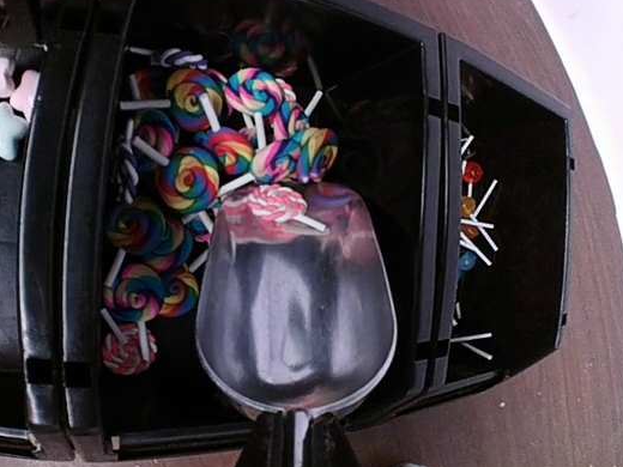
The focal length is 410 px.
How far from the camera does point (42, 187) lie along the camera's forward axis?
0.267 ft

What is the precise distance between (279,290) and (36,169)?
7.8cm

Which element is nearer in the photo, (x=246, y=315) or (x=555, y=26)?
(x=246, y=315)

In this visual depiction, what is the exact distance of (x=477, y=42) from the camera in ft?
1.091

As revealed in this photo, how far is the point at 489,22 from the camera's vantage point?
0.349m

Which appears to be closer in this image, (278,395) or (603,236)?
(278,395)

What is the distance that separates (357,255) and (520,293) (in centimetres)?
15.4

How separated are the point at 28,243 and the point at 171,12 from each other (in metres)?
0.093

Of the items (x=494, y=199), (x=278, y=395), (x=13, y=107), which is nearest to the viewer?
(x=278, y=395)

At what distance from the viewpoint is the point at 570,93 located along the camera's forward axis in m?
0.401

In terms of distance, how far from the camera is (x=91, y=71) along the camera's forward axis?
8.7 centimetres

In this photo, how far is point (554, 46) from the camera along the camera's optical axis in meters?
0.405

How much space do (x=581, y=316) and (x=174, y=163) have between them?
1.320ft

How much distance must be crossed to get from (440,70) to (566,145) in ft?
0.386

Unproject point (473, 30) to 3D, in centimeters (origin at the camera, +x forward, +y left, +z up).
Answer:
(33.5, -15.8, 19.2)

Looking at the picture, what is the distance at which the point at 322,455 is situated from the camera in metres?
0.073

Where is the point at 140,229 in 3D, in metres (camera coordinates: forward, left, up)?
(0.148, 0.066, 0.001)

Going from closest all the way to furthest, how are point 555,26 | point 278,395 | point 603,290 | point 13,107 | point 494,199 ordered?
point 278,395
point 13,107
point 494,199
point 603,290
point 555,26

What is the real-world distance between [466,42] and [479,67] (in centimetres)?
19.8

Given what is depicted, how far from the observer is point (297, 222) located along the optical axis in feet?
0.469

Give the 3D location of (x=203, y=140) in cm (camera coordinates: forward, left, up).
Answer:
(16.0, 4.5, 3.8)

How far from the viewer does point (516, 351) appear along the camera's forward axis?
225 millimetres

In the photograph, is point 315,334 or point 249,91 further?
point 249,91
